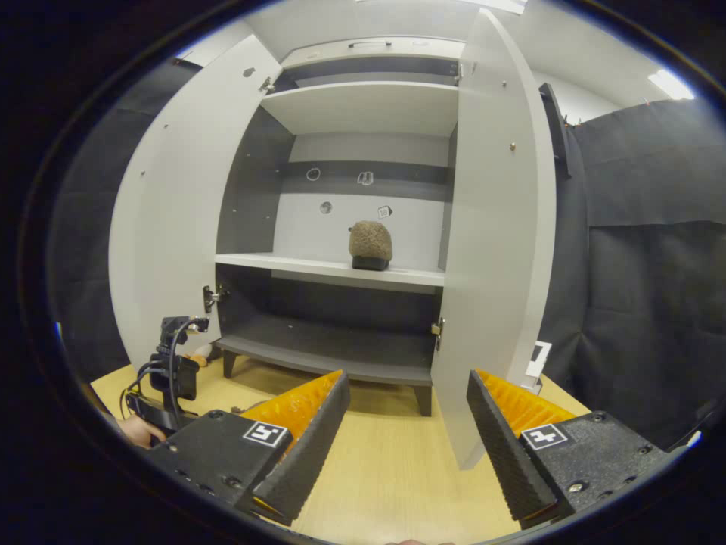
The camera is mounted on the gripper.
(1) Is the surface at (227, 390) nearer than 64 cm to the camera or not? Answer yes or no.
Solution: Yes
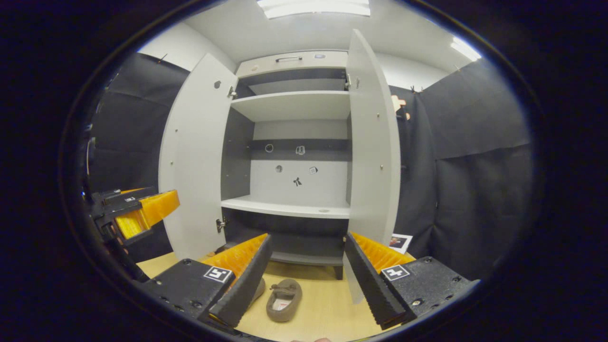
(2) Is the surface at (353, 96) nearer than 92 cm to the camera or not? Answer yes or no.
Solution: Yes
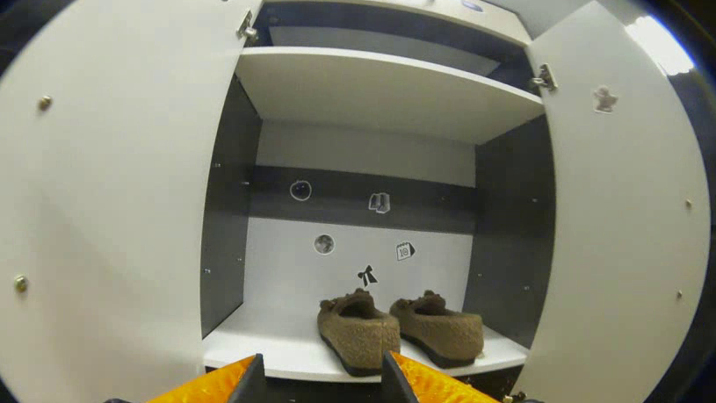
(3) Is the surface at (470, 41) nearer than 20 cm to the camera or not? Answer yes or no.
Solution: No
